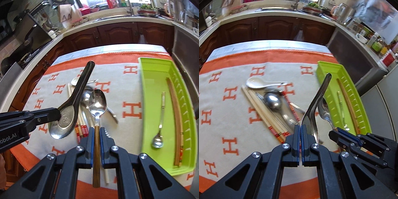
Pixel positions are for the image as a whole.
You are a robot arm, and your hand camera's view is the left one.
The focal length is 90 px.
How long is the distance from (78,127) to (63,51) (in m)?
0.852

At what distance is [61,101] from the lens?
0.296 m

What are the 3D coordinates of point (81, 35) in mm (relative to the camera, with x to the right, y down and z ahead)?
(-165, -633, 755)

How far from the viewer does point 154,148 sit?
0.147 meters

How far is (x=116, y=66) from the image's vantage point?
12.66 inches

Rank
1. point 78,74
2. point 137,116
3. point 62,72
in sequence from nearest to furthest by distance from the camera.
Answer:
point 137,116
point 78,74
point 62,72

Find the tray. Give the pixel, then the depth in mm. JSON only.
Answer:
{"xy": [149, 92], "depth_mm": 224}

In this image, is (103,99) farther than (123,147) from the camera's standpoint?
No

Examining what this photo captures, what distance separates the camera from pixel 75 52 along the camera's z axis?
523 mm

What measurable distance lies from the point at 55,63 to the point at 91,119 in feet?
1.551

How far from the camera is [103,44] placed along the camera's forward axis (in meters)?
0.818

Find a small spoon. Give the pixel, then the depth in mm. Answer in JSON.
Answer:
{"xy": [159, 127], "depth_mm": 169}

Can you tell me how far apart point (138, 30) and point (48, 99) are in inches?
34.89

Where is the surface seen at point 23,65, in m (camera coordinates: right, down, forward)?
(-0.553, -0.266, 0.492)

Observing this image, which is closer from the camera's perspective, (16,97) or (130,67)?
(130,67)

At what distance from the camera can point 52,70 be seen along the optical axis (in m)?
0.457

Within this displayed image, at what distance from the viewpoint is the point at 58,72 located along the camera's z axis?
0.424 meters

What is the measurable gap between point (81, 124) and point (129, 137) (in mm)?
116

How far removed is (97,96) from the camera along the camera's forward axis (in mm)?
148

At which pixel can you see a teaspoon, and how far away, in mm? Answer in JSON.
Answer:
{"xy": [97, 104], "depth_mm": 143}
